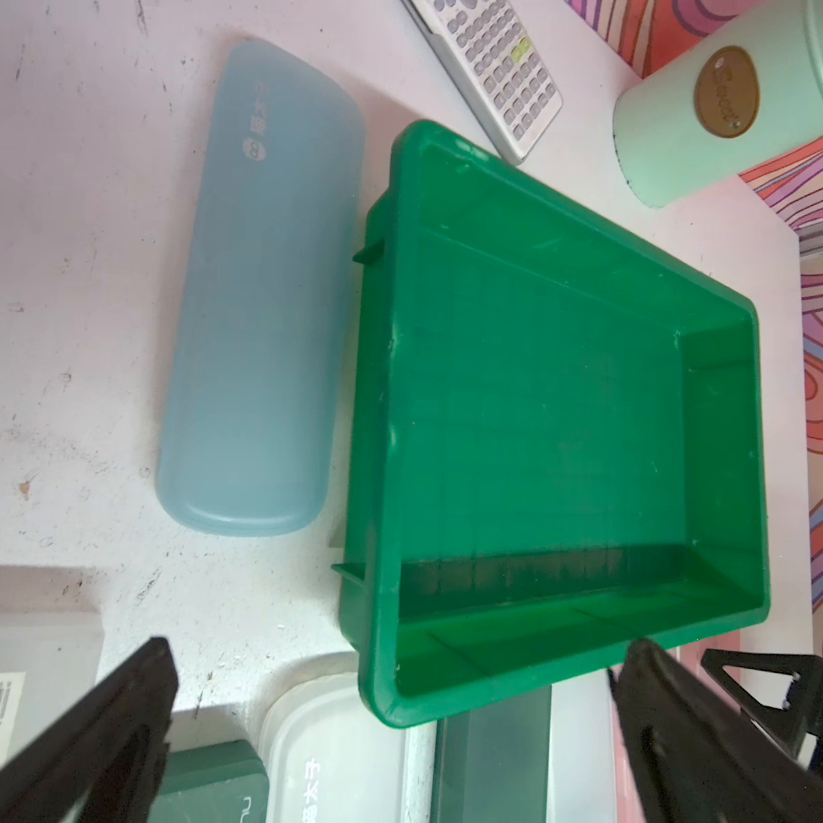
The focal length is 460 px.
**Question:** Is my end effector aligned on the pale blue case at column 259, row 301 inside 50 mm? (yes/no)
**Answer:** No.

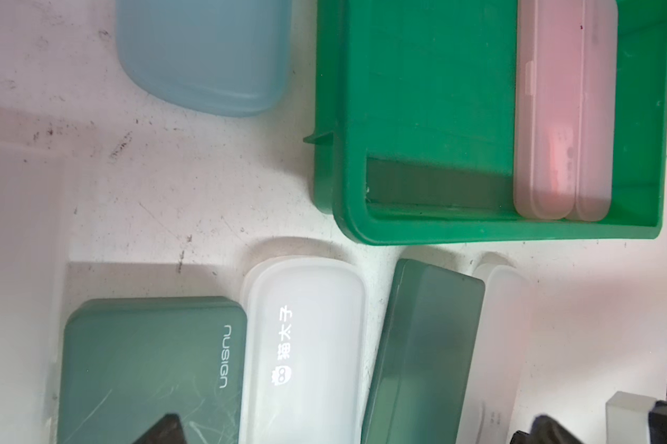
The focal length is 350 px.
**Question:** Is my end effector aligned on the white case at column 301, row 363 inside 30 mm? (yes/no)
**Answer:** No.

